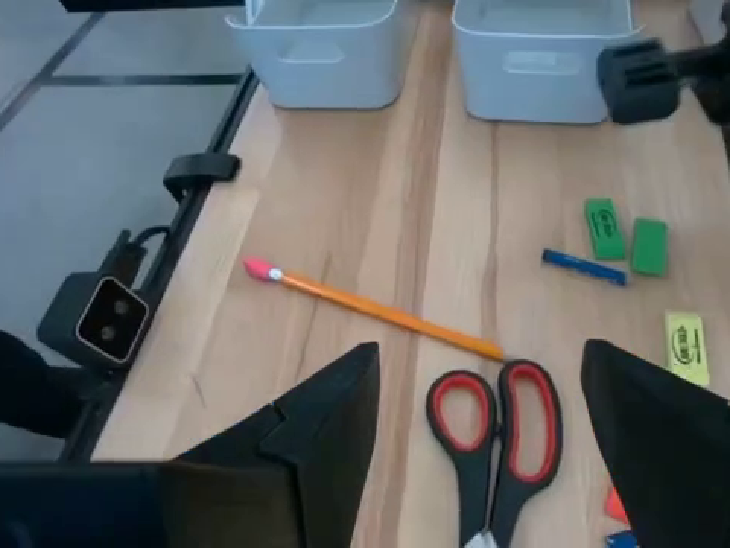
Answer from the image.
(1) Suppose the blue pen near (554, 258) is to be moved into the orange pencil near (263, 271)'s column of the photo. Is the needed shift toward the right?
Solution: No
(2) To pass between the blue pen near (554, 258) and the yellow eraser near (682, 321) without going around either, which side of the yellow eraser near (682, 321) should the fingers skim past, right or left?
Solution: Left
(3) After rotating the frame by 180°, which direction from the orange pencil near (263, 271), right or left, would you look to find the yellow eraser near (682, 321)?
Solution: Left
